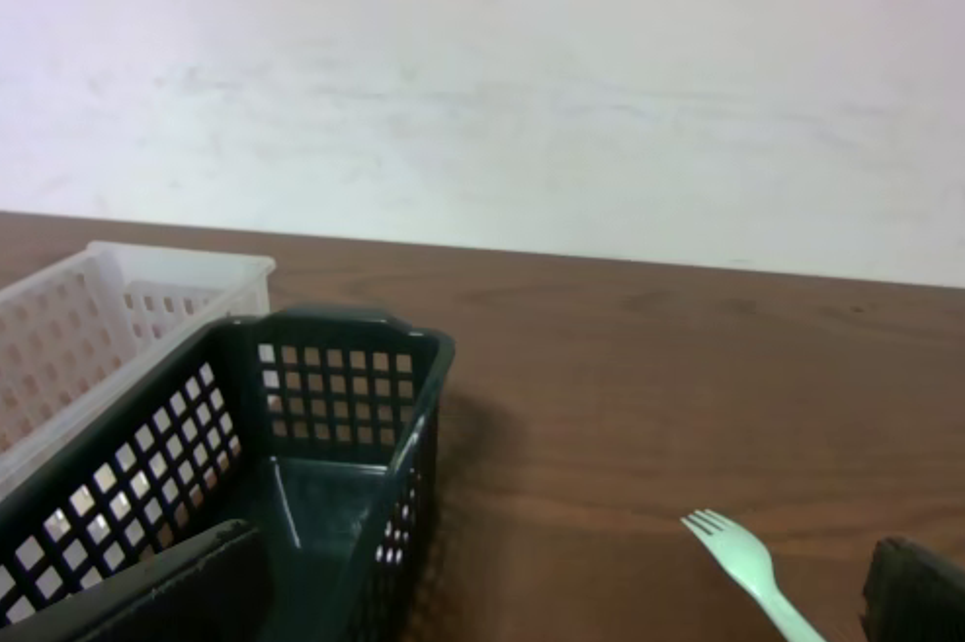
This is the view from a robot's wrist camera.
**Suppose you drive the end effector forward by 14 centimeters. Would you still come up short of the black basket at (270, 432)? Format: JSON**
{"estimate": true}

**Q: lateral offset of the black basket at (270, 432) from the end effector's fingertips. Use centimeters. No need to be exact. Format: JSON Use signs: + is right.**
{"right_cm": -16}

